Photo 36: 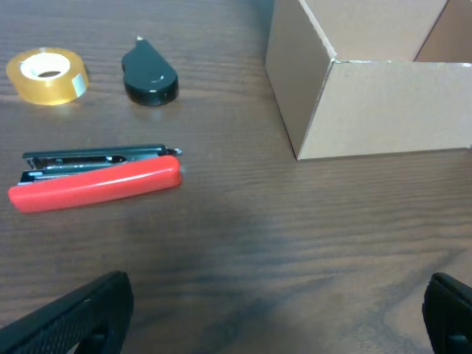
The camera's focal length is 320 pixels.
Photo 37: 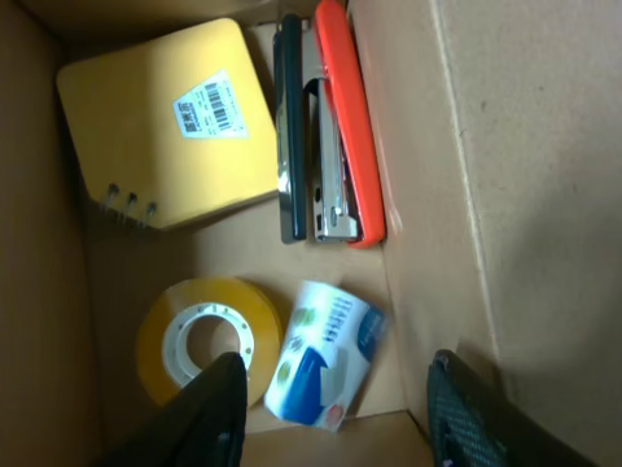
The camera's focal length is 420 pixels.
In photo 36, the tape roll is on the left.
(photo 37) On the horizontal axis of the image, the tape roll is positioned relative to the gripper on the left.
